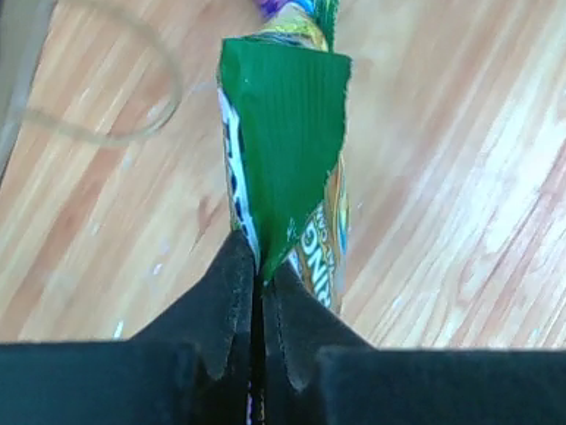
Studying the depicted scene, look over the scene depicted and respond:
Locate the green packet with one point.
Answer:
[285,132]

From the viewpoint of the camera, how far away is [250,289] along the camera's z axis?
0.354 ft

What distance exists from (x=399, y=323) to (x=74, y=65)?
22.1 cm

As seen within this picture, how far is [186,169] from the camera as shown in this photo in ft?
0.98

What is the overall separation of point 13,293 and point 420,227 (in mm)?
216

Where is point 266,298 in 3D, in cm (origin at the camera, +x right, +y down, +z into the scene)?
(-0.3, 1.5, 10.4)

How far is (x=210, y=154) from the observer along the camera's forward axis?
29.7 centimetres

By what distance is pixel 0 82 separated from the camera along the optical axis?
0.32 m

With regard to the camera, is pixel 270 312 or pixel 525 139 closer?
pixel 270 312

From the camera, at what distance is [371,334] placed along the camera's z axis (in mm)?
279

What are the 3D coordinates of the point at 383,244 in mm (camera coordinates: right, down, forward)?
(49, 15, 282)

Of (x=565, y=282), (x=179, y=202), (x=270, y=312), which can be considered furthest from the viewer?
(x=179, y=202)

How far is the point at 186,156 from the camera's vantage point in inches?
11.74

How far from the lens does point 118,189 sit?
0.30m

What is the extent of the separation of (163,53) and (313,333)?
250 millimetres

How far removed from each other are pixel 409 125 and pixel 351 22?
6.2 centimetres

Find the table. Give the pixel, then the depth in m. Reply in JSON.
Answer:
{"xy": [518, 148], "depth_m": 0.277}

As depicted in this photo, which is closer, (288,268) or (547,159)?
(288,268)

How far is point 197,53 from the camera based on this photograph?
302 mm
